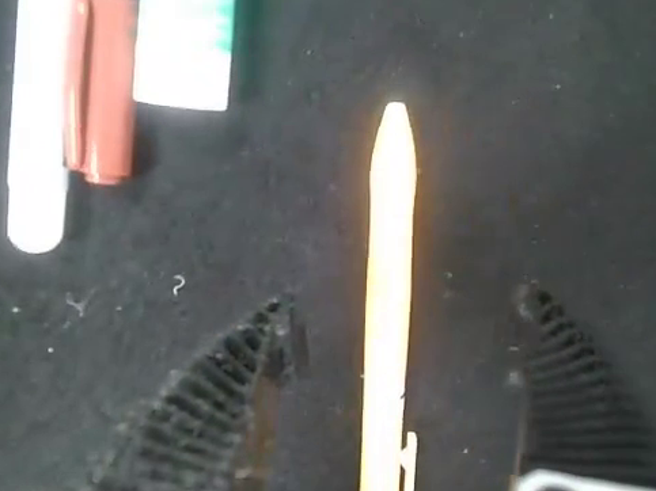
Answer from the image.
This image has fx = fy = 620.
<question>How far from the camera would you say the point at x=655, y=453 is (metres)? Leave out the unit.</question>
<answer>0.086</answer>
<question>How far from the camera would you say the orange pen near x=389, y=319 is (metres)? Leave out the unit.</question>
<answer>0.155</answer>
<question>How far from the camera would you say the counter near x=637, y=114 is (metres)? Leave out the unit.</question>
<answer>0.153</answer>
